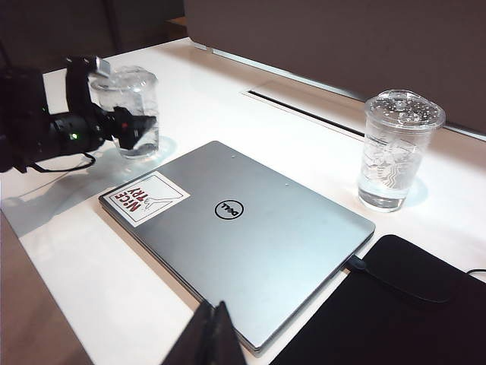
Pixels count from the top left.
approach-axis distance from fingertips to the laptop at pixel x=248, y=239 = 0.269m
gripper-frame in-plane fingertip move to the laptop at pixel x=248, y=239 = right: 0.005m / down: 0.206m
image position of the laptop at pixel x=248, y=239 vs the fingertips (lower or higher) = higher
